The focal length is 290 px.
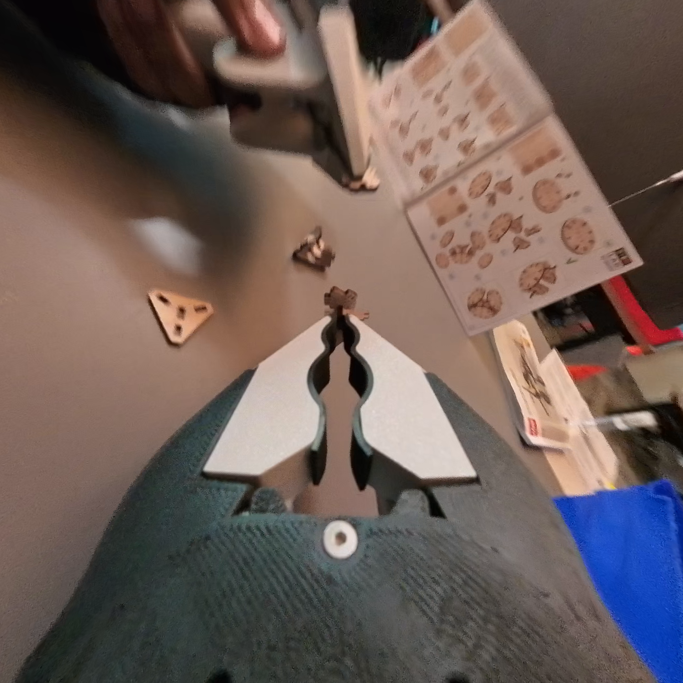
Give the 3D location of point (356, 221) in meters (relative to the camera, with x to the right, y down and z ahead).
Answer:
(0.015, -0.122, 0.290)

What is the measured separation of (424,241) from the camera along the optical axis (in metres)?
0.359

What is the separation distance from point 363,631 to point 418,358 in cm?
23.8

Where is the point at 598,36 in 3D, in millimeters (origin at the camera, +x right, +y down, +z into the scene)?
(269, -320, 301)

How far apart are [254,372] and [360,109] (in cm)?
11.7

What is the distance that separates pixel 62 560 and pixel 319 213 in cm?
25.8

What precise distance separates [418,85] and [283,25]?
0.321m

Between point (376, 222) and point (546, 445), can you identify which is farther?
point (546, 445)

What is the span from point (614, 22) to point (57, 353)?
1.797ft

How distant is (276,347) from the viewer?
177 mm

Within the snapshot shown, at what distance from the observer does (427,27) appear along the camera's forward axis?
65.15 inches

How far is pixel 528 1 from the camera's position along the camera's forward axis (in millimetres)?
325

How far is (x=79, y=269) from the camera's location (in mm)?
129

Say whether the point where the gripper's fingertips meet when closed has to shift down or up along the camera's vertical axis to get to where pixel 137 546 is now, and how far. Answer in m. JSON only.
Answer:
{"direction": "down", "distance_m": 0.052}

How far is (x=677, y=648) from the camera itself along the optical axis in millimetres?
125

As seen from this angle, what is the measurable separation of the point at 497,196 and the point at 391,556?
381 mm

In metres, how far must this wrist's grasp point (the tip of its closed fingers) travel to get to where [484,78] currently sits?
0.375

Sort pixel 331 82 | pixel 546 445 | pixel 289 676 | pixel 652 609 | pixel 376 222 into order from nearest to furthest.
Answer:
pixel 289 676, pixel 331 82, pixel 652 609, pixel 376 222, pixel 546 445

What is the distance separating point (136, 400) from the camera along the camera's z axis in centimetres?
12.4

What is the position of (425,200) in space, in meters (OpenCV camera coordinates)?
(0.105, -0.176, 0.358)

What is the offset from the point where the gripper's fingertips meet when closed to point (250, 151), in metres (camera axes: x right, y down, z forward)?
(-0.073, -0.138, 0.077)

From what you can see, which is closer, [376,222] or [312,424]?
[312,424]

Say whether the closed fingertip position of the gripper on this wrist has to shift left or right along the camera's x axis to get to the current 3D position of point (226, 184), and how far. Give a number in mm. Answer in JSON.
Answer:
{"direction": "left", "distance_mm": 81}

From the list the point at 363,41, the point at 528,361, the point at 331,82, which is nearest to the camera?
the point at 331,82

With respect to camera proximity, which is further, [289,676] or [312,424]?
[312,424]

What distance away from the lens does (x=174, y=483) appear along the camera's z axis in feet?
0.204

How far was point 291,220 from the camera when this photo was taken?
230 millimetres
